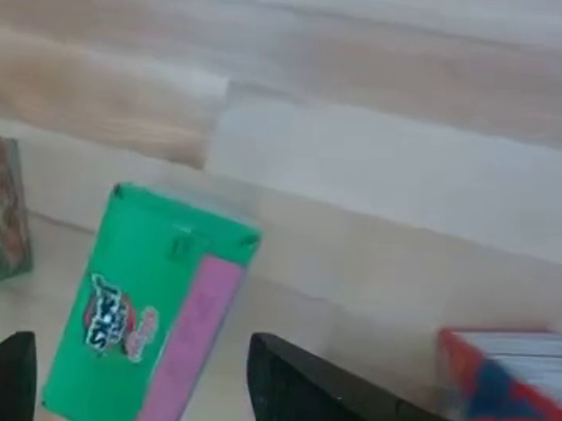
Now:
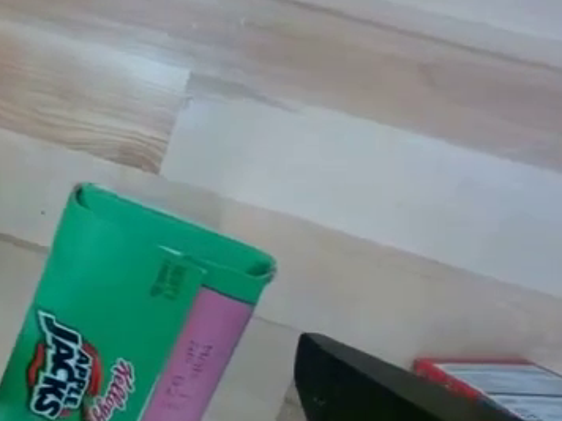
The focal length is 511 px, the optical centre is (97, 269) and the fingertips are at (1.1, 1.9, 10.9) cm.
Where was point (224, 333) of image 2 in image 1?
[224, 287]
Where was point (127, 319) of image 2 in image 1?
[151, 278]
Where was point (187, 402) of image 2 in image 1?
[198, 338]
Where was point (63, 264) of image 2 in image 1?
[107, 240]
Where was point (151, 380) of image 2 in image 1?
[170, 321]
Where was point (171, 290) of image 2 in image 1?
[182, 257]
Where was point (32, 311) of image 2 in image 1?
[86, 275]
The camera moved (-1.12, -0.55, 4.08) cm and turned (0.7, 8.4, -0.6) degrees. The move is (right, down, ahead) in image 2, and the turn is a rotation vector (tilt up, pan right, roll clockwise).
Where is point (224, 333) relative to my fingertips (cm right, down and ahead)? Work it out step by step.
In image 1: (224, 287)
Lens distortion: small
Corrected for the turn = (224, 287) rotated by (-0.7, -8.4, 0.6) degrees = (147, 294)
Parallax in x = 147 - 224 = -77 px
Pixels from centre = 147 - 97 = 50 px
Depth = (focal length * move right - pixels from centre * move ahead) / parallax = (511 * (-1.12) - 50 * 4.08) / (-77) = (-572.32 - 204) / (-77) = -776.32 / (-77) = 10.1 cm
Right of the camera = (x - centre x) * depth / focal length = (224 - 97) * 10.1 / 511 = 2.5 cm
Down from the camera = (y - centre y) * depth / focal length = (333 - 269) * 10.1 / 511 = 1.3 cm
Offset = (right, down, depth) - fingertips = (2.5, 1.3, 10.1) - (1.1, 1.9, 10.9) = (1.4, -0.6, -0.8) cm
Between the fingers? yes
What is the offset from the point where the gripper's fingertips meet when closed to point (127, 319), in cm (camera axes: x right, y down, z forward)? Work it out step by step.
In image 1: (151, 278)
Lens distortion: small
Corrected for the turn = (151, 278) rotated by (-0.7, -8.4, 0.6) degrees = (76, 284)
Parallax in x = 76 - 127 = -51 px
Pixels from centre = 76 - 97 = -21 px
Depth = (focal length * move right - pixels from centre * move ahead) / parallax = (511 * (-1.12) - (-21) * 4.08) / (-51) = (-572.32 - (-85.68)) / (-51) = -486.64 / (-51) = 9.5 cm
Right of the camera = (x - centre x) * depth / focal length = (127 - 97) * 9.5 / 511 = 0.6 cm
Down from the camera = (y - centre y) * depth / focal length = (319 - 269) * 9.5 / 511 = 0.9 cm
Offset = (right, down, depth) - fingertips = (0.6, 0.9, 9.5) - (1.1, 1.9, 10.9) = (-0.5, -1.0, -1.4) cm
Between the fingers? maybe
